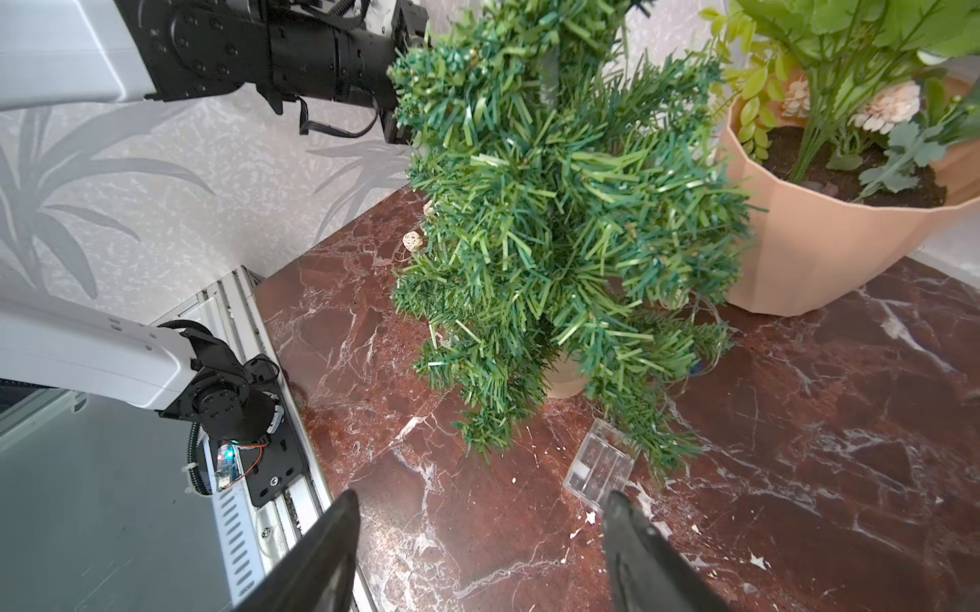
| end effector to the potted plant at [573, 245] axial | 12 cm |
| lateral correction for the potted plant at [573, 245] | Right |
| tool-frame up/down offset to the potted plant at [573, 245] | 3 cm up |
